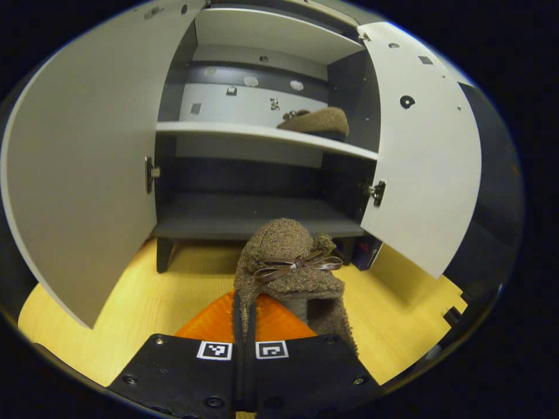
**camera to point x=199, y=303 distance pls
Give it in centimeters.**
The depth is 25.5 cm.

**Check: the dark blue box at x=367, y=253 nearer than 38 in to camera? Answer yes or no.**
yes

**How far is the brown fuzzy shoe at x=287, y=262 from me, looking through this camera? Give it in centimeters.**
Roughly 13.9 cm from the viewpoint.

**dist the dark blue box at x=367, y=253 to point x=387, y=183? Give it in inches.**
7.4 in

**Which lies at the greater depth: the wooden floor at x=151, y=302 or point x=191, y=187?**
That's point x=191, y=187.

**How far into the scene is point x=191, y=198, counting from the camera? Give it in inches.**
Roughly 16.8 in.

